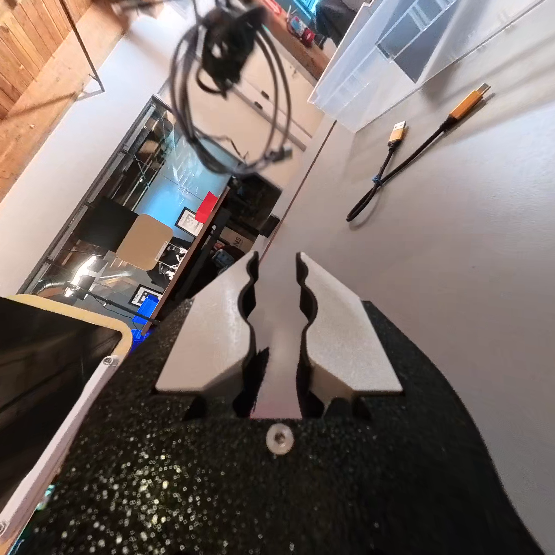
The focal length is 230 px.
Would point <231, 151> be farther from the viewpoint than the white table at <465, 300>?
[A] No
[B] Yes
Answer: [B]
I want to know how far point <553, 534> is from the camera.
[A] 3.0 inches
[B] 5.6 inches
[C] 10.6 inches
[D] 1.6 inches
Answer: [A]
Point <258, 167> is further than point <513, 218> by how much?
[A] 73.1 inches
[B] 155.6 inches
[C] 106.7 inches
[D] 227.1 inches
Answer: [B]
Along the viewing direction, how far away is point <493, 208>?
[A] 5.7 inches
[B] 3.9 inches
[C] 12.5 inches
[D] 8.4 inches
Answer: [A]
What's the depth of point <270, 506> in this frame?
[A] 0.9 inches
[B] 1.6 inches
Answer: [B]
What distance is point <157, 126> from the camera at?
[A] 30.1 inches
[B] 83.5 inches
[C] 50.1 inches
[D] 139.3 inches
Answer: [D]
How far off is the white table at <465, 300> from point <157, 126>?
[A] 23.8 inches
[B] 178.9 inches
[C] 91.3 inches
[D] 46.6 inches
Answer: [B]
How far are point <231, 151> and point <258, 167> from each other?
[A] 19.8 inches
[B] 11.1 inches
Answer: [A]
